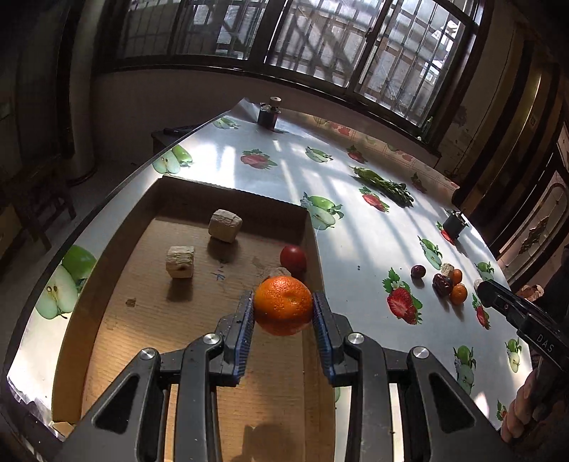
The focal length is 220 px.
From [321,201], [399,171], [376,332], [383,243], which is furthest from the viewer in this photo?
[399,171]

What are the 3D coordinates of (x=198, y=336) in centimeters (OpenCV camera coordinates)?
(-7.2, 8.2, 16.3)

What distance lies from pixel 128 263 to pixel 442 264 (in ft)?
1.733

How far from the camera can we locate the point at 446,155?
1160 millimetres

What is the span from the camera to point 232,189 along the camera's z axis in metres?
0.259

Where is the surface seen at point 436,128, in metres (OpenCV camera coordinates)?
(1.018, -0.736, 1.049)

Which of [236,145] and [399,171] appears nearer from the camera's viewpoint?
[236,145]

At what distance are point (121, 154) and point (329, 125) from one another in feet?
5.423

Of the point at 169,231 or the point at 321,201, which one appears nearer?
the point at 169,231

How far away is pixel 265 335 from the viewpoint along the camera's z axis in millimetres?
183

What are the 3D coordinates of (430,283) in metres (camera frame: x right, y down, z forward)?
(0.255, 0.076, 0.312)

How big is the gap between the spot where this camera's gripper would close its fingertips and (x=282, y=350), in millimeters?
81

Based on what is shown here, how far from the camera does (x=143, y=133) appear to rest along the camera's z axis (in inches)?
47.61

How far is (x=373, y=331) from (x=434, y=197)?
68.9 centimetres

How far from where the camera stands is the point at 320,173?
0.456 meters

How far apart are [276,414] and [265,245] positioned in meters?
0.184

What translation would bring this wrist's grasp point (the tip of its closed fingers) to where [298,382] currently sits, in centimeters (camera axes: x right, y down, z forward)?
(1.3, 9.0, 3.0)

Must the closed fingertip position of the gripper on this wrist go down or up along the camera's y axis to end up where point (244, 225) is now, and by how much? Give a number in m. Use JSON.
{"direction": "up", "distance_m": 0.053}

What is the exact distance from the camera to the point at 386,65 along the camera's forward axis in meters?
0.929

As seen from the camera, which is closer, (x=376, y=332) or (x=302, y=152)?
(x=376, y=332)

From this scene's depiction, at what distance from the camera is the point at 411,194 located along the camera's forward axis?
57.8cm

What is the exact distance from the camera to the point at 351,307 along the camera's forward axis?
0.236 m

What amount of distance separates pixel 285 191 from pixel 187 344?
281mm

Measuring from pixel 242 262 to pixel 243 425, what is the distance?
6.42 inches

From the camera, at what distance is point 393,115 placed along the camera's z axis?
1.142 m

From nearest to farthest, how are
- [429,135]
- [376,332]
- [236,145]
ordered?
1. [376,332]
2. [236,145]
3. [429,135]

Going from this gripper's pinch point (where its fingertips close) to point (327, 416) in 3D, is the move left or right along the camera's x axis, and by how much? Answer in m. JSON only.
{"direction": "right", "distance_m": 0.033}
